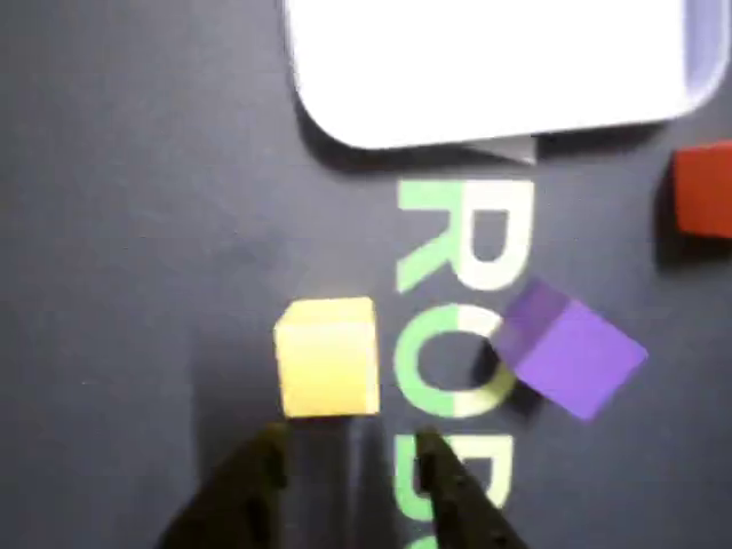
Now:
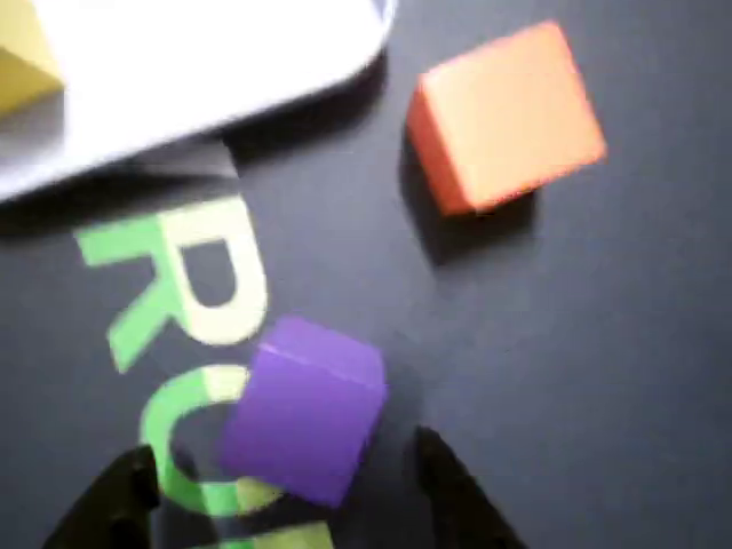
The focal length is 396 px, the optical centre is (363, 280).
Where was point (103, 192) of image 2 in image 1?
[433, 157]
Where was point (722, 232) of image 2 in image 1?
out of view
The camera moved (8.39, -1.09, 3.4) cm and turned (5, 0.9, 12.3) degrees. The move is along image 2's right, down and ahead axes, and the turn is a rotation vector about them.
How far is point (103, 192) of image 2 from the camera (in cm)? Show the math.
Same point in image 1: (433, 157)
Lens distortion: small
With the camera's turn undone = (433, 157) rotated by (-5, -0.9, -12.3) degrees = (402, 183)
Disparity in x = 402 - 103 = 299 px
Pixels from centre = 402 - 363 = 39 px
Depth = (focal length × move right - pixels from centre × move ahead) / disparity = (396 × 8.39 - 39 × 3.4) / 299 = (3322.44 - 132.6) / 299 = 3189.84 / 299 = 10.7 cm
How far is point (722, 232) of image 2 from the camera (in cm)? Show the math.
Same point in image 1: out of view, so can't triangulate
Depth ≈ 12.0 cm
